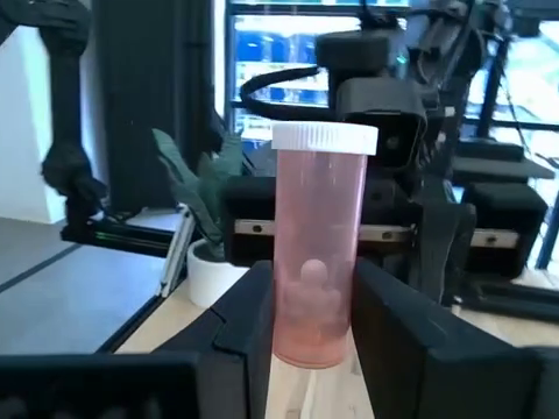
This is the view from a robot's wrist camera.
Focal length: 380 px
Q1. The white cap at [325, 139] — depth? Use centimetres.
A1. 8.3 centimetres.

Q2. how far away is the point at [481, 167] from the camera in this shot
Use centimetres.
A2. 88.8 centimetres.

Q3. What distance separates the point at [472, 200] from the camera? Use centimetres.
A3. 21.7 centimetres.

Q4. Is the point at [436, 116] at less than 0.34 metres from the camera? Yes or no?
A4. Yes.

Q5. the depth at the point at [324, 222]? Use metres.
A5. 0.089 metres.

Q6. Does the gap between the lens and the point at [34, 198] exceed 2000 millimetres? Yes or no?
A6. Yes.

